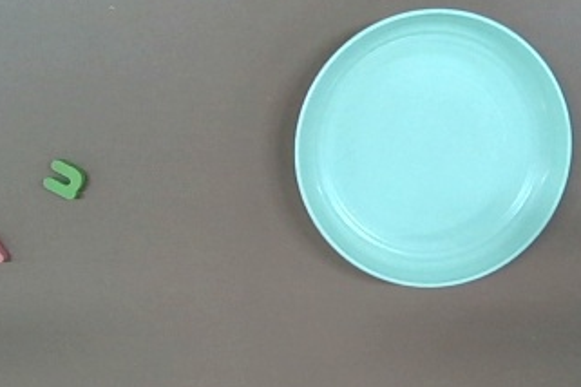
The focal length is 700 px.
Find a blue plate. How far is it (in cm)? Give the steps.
Location: (431, 149)
Edges: (433, 9), (433, 286)
Apparent size = 286 - 9 = 277 px
Actual size: about 19.9 cm
Depth = focal length * actual size / apparent size = 700 * 19.9 / 277 = 50.3 cm
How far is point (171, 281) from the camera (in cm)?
53.4
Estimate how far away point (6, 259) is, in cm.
51.8
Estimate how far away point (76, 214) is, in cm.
51.7
